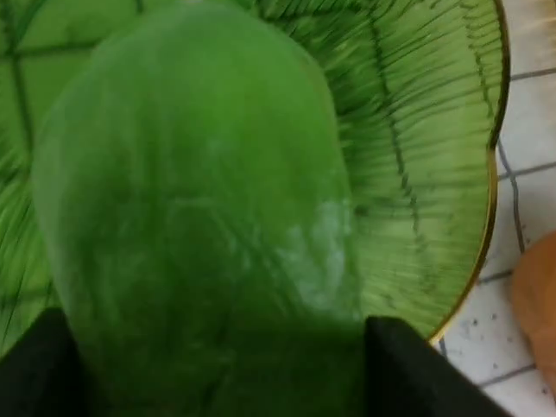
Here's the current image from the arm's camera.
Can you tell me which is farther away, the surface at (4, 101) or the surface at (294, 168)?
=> The surface at (4, 101)
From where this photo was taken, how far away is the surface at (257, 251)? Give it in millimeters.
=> About 96 mm
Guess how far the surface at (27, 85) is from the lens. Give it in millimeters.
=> About 259 mm
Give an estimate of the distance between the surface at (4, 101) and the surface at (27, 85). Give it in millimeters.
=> About 10 mm
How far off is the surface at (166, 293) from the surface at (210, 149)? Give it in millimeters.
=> About 19 mm
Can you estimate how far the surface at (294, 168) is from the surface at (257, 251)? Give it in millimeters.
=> About 13 mm
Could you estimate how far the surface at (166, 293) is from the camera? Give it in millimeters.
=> About 94 mm
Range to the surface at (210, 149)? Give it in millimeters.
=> About 96 mm
